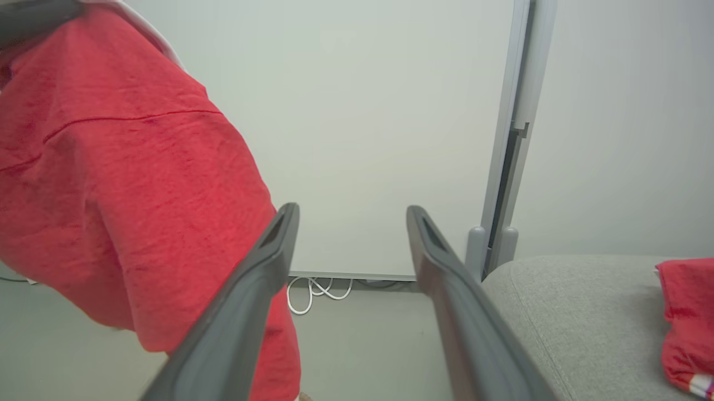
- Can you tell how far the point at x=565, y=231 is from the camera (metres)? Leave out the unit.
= 0.686
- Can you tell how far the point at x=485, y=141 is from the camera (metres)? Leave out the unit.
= 0.618
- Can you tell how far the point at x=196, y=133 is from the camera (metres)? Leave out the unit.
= 0.147
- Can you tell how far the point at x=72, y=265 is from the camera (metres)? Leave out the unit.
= 0.134
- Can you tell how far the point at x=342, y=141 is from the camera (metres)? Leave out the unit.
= 0.650
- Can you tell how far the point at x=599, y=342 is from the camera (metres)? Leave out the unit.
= 0.260
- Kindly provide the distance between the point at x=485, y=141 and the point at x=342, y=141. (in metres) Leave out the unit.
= 0.330
